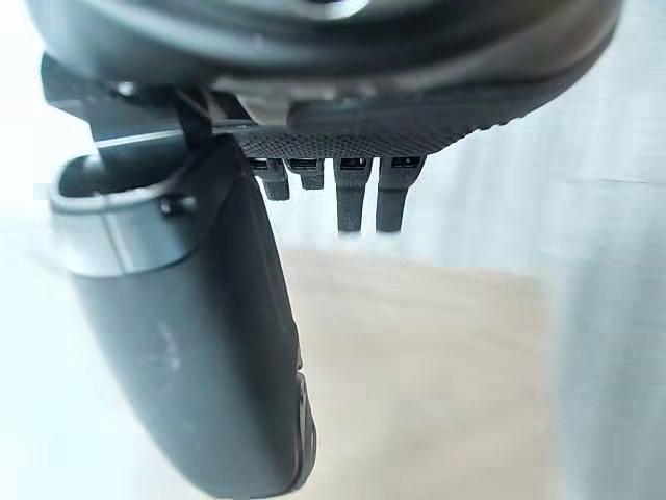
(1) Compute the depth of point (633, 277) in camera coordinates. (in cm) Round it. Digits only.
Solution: 48
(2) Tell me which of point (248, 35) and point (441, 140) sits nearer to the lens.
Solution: point (248, 35)
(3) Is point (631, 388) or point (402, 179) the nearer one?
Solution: point (402, 179)
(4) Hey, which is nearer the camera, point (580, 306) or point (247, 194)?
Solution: point (247, 194)
